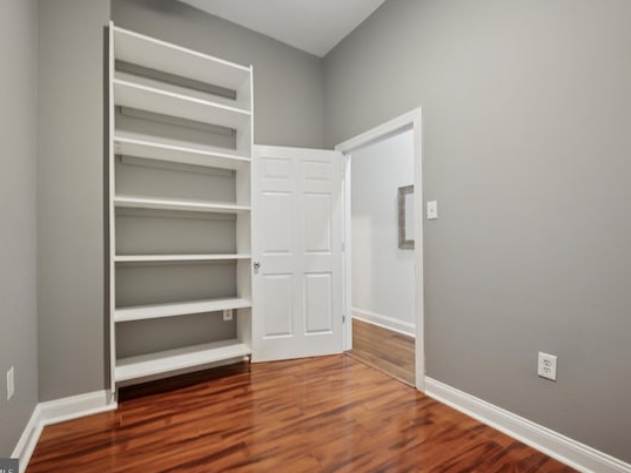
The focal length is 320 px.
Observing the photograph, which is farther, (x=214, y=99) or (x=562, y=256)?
(x=214, y=99)

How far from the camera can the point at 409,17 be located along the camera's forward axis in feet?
8.03

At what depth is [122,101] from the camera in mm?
2324

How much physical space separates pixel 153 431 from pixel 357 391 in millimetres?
1317

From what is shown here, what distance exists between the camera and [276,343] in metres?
2.88

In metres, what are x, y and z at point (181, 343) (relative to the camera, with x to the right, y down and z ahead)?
(-1.11, 0.89, 2.64)

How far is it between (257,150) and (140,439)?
7.29ft

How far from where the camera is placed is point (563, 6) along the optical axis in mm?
1596

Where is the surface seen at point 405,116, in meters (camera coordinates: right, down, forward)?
(0.70, -0.93, 2.46)

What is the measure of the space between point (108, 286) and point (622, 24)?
9.93ft

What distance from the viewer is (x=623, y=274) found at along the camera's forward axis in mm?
1409

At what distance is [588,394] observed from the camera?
4.95ft

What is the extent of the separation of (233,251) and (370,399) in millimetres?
1642

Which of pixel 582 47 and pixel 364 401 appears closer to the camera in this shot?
pixel 582 47

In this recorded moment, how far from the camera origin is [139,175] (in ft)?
8.14

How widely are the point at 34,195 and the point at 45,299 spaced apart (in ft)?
1.99

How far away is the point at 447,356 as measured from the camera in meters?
2.16

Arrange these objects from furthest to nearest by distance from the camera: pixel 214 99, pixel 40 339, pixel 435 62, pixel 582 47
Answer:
pixel 214 99 → pixel 435 62 → pixel 40 339 → pixel 582 47

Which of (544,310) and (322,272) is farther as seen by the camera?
(322,272)

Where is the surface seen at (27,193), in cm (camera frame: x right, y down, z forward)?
(-154, -23, 169)

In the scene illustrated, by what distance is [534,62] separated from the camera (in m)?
1.71

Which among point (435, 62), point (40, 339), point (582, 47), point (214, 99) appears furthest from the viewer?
point (214, 99)

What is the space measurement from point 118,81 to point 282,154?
1.34 meters
